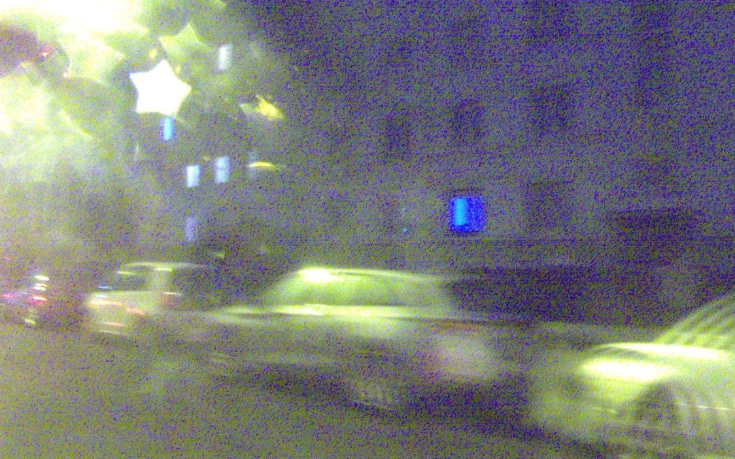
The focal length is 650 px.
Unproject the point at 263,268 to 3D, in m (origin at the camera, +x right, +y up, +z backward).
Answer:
(-3.63, -1.34, -23.88)

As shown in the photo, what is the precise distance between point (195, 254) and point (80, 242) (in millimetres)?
46517

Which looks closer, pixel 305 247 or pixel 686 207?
pixel 686 207

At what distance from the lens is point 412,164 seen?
2510 centimetres

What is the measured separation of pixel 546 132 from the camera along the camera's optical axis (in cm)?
2148

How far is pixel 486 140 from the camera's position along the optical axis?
22396 millimetres

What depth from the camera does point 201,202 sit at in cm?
3733

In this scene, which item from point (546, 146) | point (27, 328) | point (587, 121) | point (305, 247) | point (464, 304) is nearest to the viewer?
point (464, 304)

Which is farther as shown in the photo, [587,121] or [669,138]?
[587,121]

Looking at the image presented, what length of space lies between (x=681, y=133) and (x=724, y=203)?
7.85ft

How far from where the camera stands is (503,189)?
21.7 metres

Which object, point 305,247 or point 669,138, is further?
point 305,247

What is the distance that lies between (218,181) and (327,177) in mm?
9986

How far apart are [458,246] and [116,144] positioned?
14.0m

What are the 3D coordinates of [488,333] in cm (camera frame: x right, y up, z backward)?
(112, -94, -595)

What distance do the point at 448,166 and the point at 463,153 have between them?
2.27 metres

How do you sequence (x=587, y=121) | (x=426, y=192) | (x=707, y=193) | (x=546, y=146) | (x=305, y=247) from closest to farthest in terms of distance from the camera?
(x=707, y=193), (x=587, y=121), (x=546, y=146), (x=426, y=192), (x=305, y=247)

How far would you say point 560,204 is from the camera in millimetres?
20188

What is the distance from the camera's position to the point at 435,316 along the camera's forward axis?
603cm

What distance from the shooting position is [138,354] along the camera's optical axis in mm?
10421

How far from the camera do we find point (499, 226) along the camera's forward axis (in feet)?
71.1

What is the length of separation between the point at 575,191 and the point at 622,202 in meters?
1.57

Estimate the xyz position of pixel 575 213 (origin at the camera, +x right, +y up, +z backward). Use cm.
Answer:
(642, 48, -1955)
